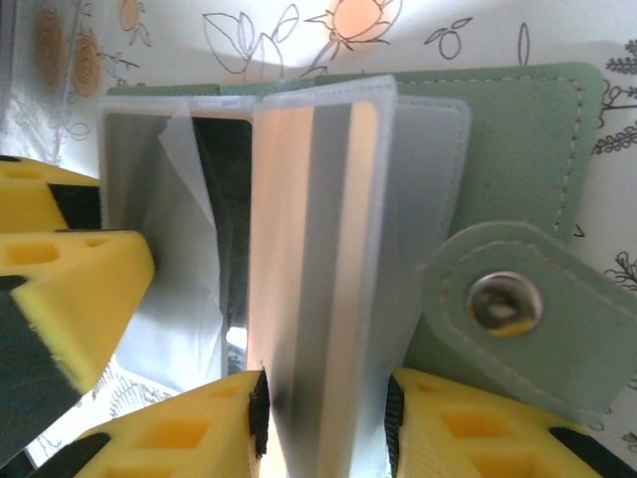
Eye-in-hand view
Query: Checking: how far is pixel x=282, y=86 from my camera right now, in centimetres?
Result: 11.0 cm
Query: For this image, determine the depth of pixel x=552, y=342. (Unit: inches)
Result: 2.6 in
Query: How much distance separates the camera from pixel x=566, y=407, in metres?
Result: 0.068 m
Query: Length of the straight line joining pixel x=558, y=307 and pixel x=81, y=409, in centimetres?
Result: 27.6 cm
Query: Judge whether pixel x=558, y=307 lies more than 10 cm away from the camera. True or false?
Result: false
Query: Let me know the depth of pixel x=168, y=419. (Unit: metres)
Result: 0.069 m
